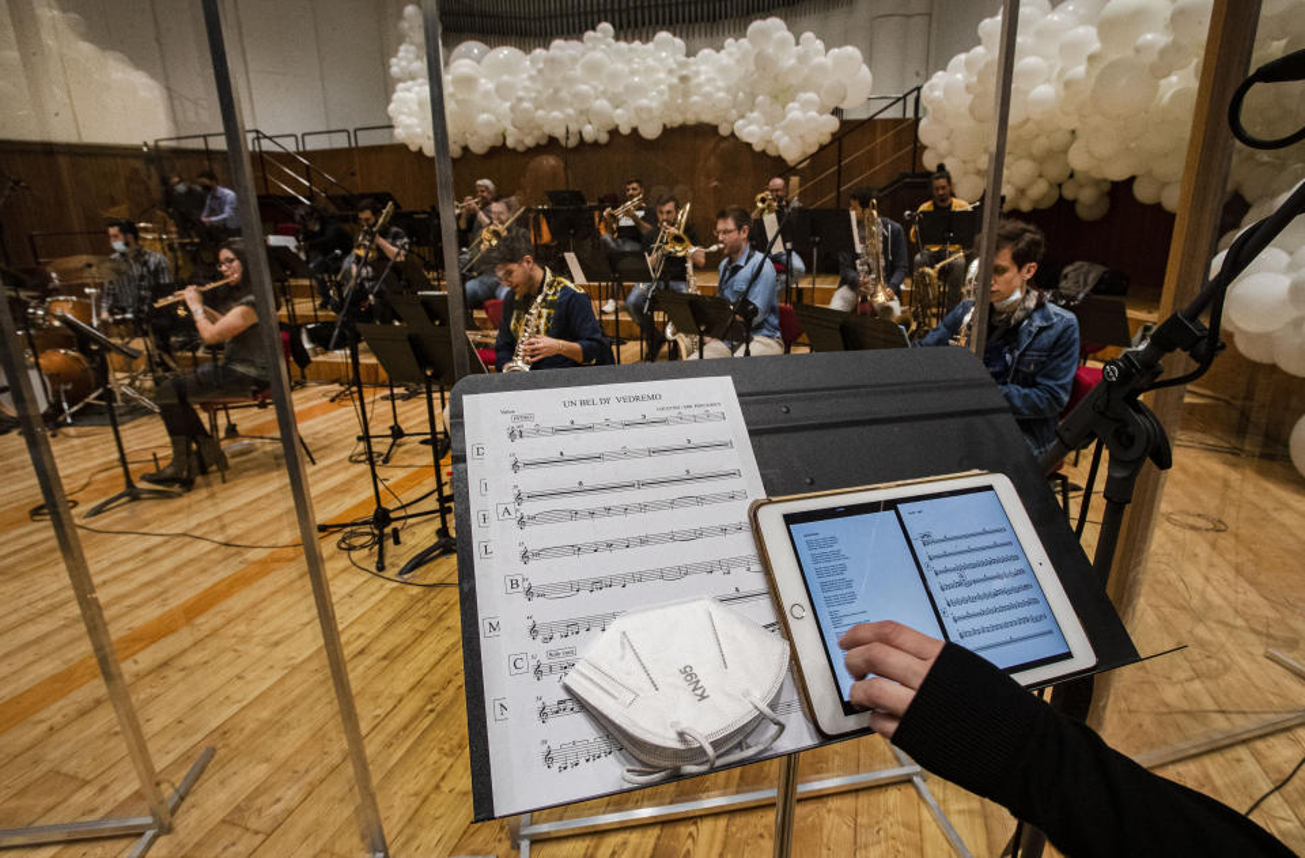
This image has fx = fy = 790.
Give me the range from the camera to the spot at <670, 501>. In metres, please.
1.257 metres.
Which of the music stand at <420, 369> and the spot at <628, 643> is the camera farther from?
The music stand at <420, 369>.
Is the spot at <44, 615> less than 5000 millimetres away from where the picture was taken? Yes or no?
Yes.
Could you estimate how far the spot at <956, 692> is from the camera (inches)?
39.1 inches.
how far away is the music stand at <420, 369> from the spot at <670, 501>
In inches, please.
105.8 inches.
